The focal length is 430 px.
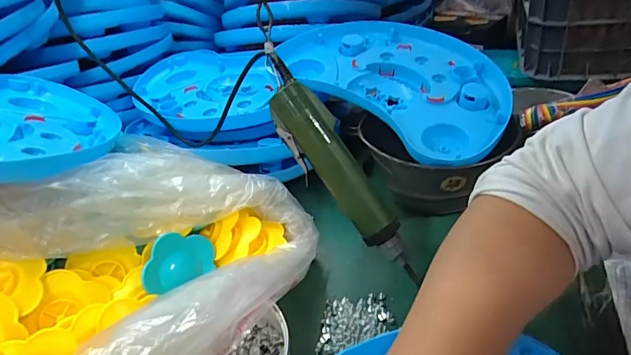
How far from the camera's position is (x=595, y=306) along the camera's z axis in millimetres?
410

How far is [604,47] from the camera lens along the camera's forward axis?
613 millimetres

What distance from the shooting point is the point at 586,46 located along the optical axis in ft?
2.04

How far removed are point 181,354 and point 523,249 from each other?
0.25m

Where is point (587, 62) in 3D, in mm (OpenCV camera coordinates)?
(401, -169, 632)

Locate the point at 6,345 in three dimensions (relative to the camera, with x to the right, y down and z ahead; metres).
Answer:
(-0.239, 0.130, 0.332)

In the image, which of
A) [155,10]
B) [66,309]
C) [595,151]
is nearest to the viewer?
[595,151]

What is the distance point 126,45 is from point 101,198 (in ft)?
1.28

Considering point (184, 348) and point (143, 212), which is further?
point (143, 212)

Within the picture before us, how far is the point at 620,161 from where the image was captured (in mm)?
260

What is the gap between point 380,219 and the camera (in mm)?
438

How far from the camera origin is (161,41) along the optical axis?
2.457 feet

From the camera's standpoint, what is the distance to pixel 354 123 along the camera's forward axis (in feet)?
2.17

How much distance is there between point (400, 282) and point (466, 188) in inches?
5.19

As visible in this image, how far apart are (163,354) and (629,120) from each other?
33.7 cm

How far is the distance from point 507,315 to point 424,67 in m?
0.41

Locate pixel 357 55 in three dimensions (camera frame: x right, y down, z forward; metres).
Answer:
(0.061, -0.176, 0.622)

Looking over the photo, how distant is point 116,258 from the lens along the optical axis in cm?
43.6

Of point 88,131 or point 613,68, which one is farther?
point 613,68

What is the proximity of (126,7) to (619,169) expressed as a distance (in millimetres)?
696

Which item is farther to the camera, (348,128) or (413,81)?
(348,128)

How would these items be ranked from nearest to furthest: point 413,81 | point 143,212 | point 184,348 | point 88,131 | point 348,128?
point 184,348, point 143,212, point 88,131, point 413,81, point 348,128

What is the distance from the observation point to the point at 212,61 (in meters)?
0.72
